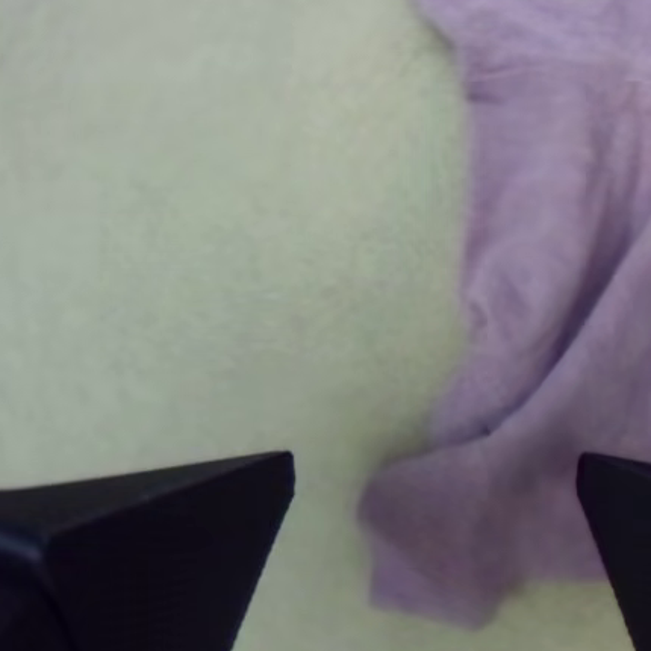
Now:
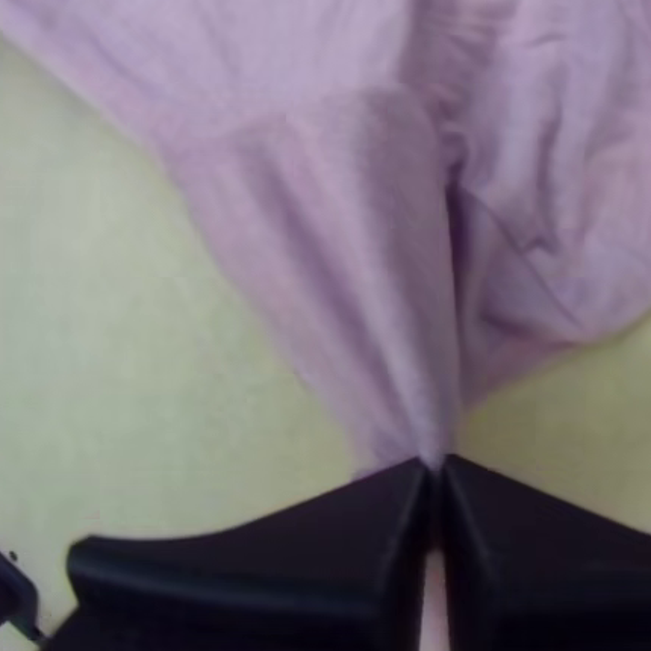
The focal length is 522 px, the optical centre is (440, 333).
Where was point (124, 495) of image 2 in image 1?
[320, 620]
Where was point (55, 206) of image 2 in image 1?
[230, 170]
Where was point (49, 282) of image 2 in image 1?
[210, 296]
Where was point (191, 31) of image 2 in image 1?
out of view
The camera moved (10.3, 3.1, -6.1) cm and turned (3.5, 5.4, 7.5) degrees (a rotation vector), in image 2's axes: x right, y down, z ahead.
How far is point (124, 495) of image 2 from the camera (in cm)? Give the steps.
Same point in image 1: (320, 620)
Lens distortion: too large to triangulate
Depth by eye: about 19.4 cm
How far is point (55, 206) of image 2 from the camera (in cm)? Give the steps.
Same point in image 1: (230, 170)
Lens distortion: too large to triangulate
Depth by eye: about 18.7 cm
